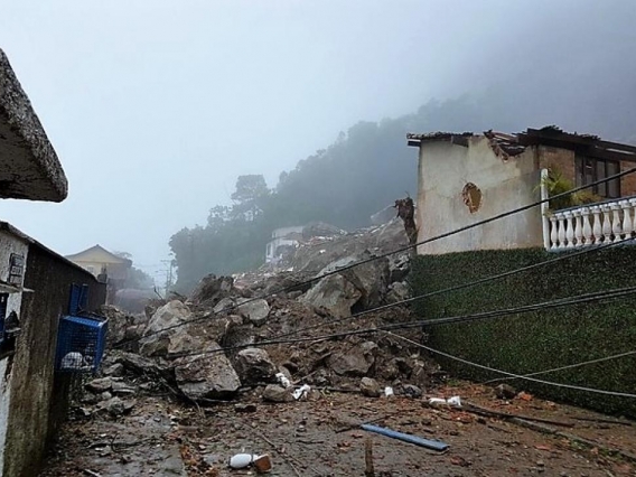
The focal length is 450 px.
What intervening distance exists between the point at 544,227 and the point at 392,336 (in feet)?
14.1

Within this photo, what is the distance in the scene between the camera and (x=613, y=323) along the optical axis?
22.2 feet

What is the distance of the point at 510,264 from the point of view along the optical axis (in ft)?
28.5

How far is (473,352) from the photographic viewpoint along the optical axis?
945 cm

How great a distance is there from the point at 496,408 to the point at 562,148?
4.89m

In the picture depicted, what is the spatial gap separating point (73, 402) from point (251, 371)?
2959 millimetres

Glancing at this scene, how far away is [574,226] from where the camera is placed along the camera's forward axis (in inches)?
290

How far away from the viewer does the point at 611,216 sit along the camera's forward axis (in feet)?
21.8

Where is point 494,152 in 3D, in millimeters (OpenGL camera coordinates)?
(3640, 1767, -9332)

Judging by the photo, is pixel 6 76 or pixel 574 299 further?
pixel 574 299

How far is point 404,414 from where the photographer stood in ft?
22.9

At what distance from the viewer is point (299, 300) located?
12.1 m

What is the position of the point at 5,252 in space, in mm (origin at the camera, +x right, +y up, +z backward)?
(-1735, -78, -2487)

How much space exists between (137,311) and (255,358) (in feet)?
58.6

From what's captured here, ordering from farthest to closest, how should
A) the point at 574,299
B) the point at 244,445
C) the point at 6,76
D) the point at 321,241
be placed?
the point at 321,241 > the point at 244,445 > the point at 574,299 > the point at 6,76

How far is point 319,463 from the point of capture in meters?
5.09

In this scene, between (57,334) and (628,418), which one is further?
(628,418)

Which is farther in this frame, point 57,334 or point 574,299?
point 57,334

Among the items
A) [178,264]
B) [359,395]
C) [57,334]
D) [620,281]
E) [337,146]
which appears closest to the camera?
[57,334]

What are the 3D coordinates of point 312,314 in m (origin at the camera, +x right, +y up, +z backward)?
(-0.13, -1.89, -11.27)

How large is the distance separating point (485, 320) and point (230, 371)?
5.16 metres

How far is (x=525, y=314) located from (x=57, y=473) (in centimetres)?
746

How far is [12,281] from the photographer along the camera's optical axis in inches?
104
